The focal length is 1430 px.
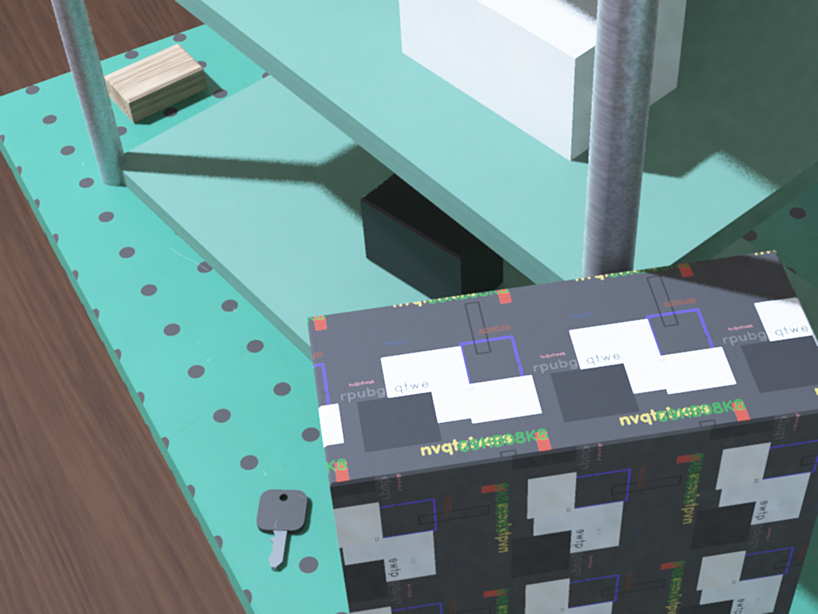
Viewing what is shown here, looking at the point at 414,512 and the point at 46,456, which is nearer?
the point at 414,512

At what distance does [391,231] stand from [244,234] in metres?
0.093

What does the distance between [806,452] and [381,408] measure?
121mm

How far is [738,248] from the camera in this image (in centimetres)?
72.4

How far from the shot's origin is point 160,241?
76.5 centimetres

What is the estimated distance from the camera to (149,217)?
0.779 meters

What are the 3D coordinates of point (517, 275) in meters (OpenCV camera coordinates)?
(0.055, -0.016, 0.719)

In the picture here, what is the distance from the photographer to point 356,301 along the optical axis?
0.713 meters

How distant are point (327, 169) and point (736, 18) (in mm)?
283

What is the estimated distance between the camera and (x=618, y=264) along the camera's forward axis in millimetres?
433

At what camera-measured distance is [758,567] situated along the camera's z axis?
44.8 centimetres

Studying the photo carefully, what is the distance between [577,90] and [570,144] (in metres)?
0.023

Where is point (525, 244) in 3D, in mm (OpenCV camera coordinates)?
(39, -21, 482)

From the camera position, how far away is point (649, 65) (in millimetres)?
380

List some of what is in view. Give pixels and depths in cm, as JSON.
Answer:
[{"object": "key", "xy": [281, 519], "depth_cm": 63.8}]

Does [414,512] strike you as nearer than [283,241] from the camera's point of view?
Yes

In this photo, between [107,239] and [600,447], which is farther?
[107,239]

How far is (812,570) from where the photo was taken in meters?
0.611
